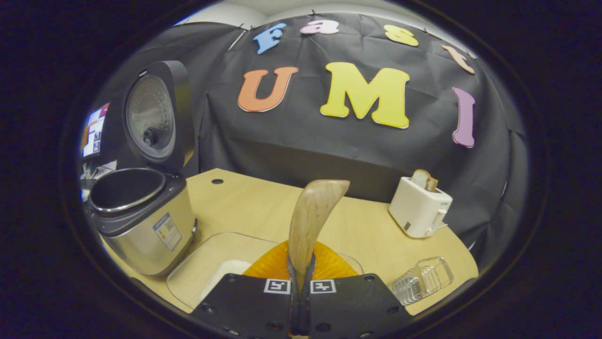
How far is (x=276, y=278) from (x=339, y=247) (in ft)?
0.970

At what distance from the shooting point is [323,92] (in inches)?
22.11

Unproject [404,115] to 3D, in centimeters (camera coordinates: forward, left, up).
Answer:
(44.9, -41.1, 30.1)

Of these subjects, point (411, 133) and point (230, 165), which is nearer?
point (411, 133)

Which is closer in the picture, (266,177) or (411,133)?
(411,133)

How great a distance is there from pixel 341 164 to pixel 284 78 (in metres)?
0.560

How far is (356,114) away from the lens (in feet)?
1.752

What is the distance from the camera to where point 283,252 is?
0.111m

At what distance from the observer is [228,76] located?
689 millimetres

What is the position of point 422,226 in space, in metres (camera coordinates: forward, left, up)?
(0.329, -0.356, -0.144)

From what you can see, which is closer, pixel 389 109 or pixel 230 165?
pixel 389 109

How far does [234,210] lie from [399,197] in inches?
22.06

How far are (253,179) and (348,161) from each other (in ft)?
1.463

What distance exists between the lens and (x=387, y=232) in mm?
393

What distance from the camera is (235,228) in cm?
35.4

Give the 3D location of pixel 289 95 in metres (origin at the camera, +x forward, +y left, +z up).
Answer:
(0.623, 0.045, 0.464)

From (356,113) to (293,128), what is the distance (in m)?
0.284

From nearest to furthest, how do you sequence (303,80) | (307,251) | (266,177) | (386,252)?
(307,251) → (386,252) → (303,80) → (266,177)

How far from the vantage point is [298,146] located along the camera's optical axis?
0.666m

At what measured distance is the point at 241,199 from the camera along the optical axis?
507 millimetres

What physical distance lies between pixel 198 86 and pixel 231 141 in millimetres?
555

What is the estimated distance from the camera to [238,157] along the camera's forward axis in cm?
82.4

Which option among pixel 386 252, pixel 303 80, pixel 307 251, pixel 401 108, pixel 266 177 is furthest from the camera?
pixel 266 177
